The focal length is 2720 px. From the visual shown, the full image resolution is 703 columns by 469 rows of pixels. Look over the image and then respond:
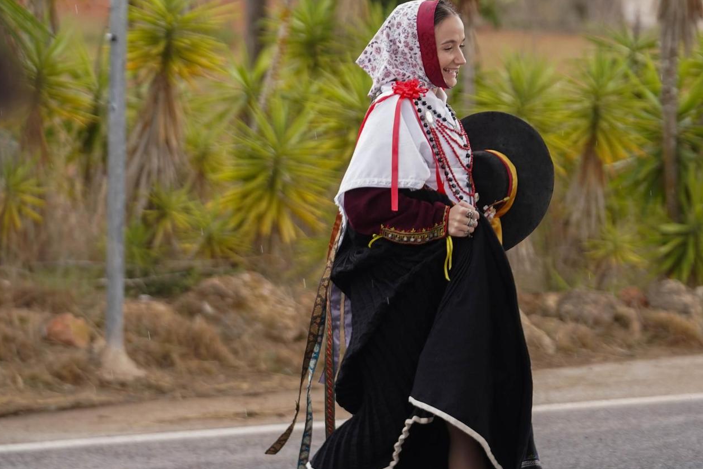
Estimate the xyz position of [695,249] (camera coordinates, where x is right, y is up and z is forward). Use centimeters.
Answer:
(243, -10, 1911)

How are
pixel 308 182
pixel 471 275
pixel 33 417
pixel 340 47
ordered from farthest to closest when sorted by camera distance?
1. pixel 340 47
2. pixel 308 182
3. pixel 33 417
4. pixel 471 275

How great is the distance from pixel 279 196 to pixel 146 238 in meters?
1.24

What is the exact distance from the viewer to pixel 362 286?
8611 millimetres

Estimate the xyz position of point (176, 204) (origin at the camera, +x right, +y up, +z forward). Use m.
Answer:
(-1.17, 0.20, 18.17)

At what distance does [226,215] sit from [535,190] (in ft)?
30.6

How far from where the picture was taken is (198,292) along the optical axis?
16959 mm

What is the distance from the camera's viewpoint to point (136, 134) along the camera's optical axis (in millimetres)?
18091

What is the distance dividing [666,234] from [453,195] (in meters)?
11.0

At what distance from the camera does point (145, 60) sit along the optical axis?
18.1 metres

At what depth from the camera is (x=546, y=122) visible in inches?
746

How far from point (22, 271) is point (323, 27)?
467cm

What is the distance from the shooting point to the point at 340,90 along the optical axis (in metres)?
18.3

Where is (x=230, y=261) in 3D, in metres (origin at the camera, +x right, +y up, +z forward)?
(-0.81, -0.18, 18.07)

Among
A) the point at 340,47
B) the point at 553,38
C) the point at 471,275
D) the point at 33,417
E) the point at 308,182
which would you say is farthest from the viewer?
the point at 553,38

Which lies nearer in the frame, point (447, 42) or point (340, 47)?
point (447, 42)

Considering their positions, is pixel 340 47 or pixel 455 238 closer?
pixel 455 238

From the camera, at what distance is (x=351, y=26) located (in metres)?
20.7

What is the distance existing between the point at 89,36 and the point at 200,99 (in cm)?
3743

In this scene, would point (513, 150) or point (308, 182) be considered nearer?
point (513, 150)

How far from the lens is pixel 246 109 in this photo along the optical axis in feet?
65.3

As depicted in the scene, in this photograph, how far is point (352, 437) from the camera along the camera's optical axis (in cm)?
842

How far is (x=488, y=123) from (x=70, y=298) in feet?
24.2
